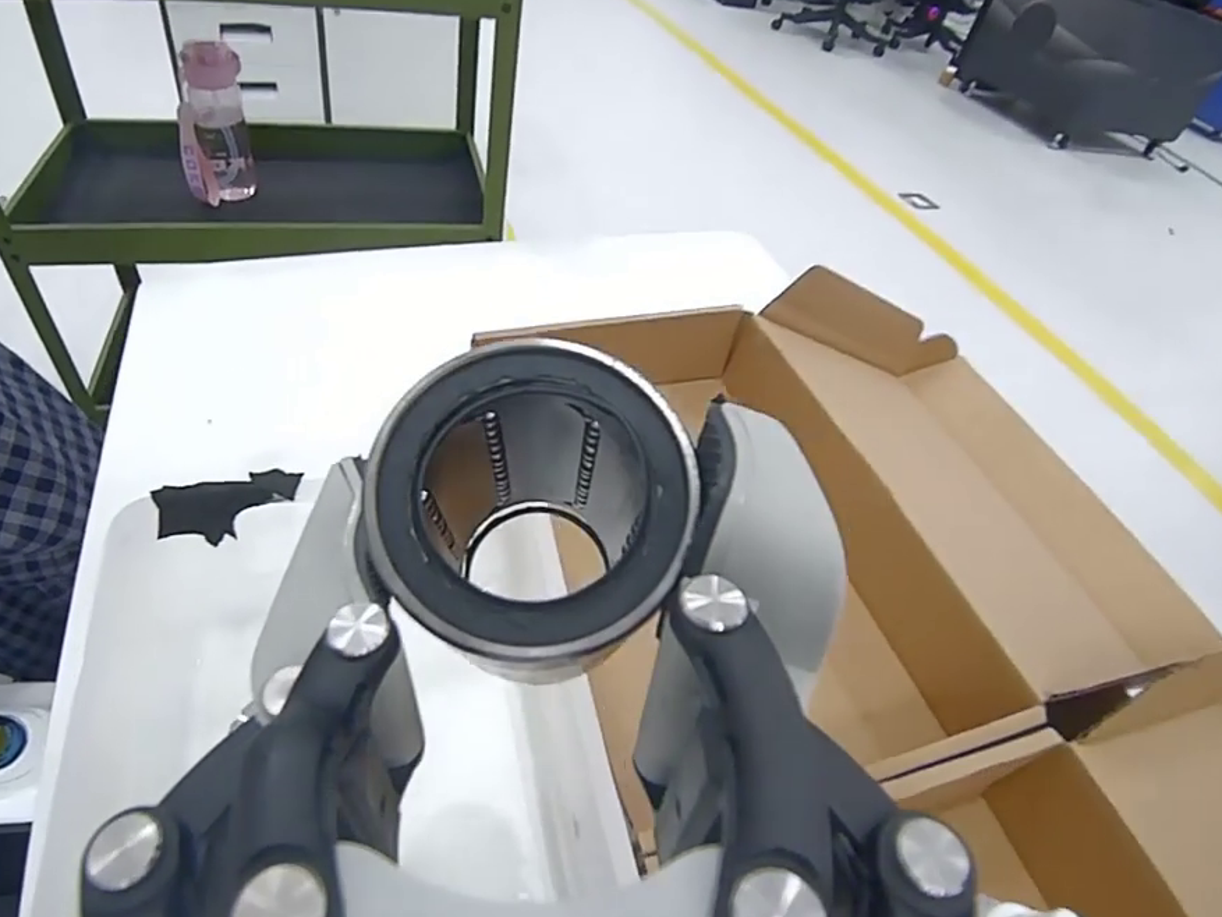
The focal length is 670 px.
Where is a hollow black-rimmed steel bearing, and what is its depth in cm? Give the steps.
Location: (532, 383)
Opposite edges: (434, 635), (629, 368)
Apparent size = √((629 - 434)² + (635 - 368)²) = 331 px
Physical size ≈ 5.2 cm
Distance = focal length × physical size / apparent size = 670 × 5.2 / 331 = 10.5 cm
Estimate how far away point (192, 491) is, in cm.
30.2
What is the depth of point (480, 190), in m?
1.054
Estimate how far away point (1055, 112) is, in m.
2.685
